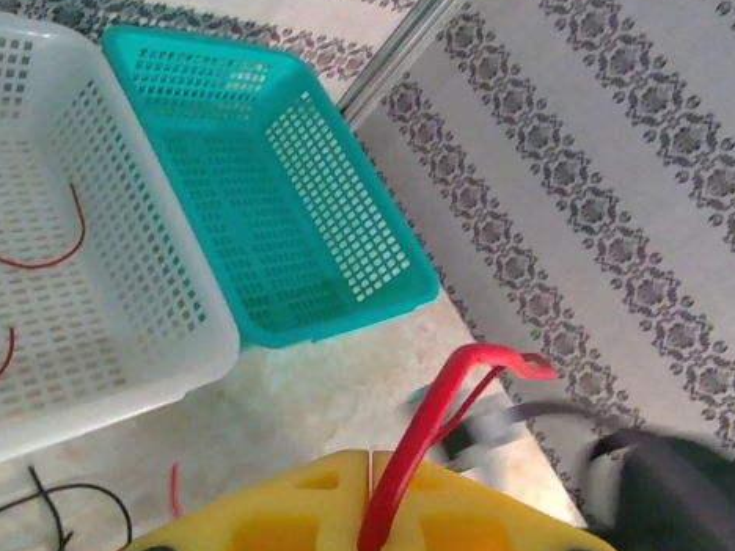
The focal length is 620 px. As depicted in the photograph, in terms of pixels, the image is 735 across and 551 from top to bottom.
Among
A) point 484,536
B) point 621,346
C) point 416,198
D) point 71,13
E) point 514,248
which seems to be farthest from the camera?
point 416,198

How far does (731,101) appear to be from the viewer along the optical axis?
64.7 cm

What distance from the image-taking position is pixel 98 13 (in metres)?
0.608

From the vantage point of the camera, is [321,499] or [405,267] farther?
[405,267]

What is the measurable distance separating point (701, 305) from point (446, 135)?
1.310 ft

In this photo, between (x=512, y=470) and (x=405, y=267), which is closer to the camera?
(x=405, y=267)

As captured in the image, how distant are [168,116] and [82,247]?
21.4 cm

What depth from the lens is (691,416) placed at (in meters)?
0.725

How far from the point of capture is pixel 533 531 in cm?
6.9

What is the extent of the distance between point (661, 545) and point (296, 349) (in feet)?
1.469

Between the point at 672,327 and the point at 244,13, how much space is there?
62.1 centimetres

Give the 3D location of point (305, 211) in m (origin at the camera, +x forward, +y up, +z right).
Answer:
(0.737, 0.077, -0.074)

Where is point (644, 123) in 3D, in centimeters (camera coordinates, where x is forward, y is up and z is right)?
(70.8, 17.6, 32.1)

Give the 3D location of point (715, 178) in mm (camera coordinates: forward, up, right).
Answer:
(669, 106, 380)

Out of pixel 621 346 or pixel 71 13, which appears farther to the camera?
pixel 621 346

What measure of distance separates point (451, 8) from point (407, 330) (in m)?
0.446

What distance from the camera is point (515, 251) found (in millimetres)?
842

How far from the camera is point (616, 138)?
731 millimetres

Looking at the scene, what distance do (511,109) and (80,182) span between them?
0.541 metres

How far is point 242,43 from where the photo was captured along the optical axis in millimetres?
678

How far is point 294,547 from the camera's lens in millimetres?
74

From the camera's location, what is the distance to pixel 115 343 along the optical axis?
508 mm

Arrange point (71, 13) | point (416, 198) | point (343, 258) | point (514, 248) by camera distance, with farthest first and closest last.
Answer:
1. point (416, 198)
2. point (514, 248)
3. point (343, 258)
4. point (71, 13)
